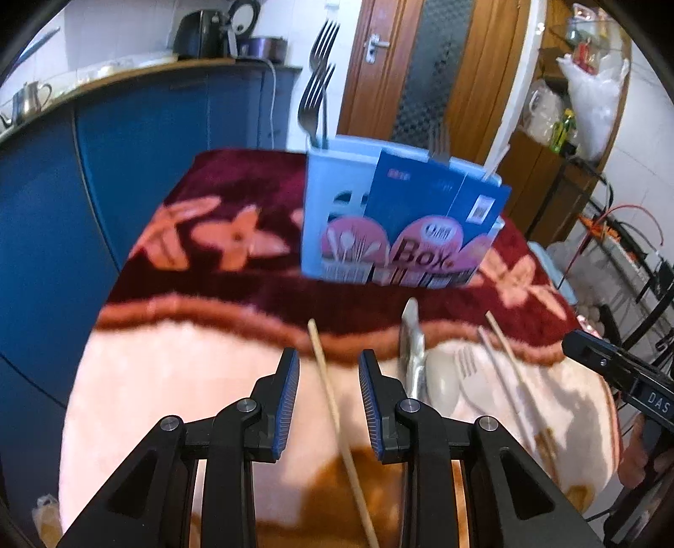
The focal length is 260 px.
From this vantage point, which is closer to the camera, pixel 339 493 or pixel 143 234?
pixel 339 493

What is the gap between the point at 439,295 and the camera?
0.233 meters

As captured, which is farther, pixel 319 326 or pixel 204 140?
pixel 204 140

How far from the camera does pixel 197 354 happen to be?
0.158 meters

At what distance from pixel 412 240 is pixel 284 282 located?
10.8 centimetres

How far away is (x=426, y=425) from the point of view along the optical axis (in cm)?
6.7

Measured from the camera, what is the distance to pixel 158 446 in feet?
0.173

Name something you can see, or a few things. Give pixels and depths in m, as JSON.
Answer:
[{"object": "pale fork", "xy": [472, 380], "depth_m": 0.173}, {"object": "pale spoon", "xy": [442, 380], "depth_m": 0.166}, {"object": "blanket", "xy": [169, 380], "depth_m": 0.141}, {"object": "wooden chopstick", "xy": [333, 405], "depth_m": 0.151}, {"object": "utensil box", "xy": [396, 224], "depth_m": 0.183}]

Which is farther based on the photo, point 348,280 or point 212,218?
point 212,218

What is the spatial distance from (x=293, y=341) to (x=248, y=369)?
1.48 inches

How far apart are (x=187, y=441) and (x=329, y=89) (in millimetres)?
1540

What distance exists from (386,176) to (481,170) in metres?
0.144

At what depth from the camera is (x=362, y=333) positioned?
0.192 metres

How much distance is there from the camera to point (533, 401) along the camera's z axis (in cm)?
16.2

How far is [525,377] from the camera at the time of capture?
7.07 inches

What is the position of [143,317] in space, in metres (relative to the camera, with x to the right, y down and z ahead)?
(-0.149, 0.023, 0.166)

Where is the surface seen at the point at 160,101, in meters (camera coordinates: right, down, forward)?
(-0.426, -0.465, 0.415)

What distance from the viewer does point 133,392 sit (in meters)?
0.127
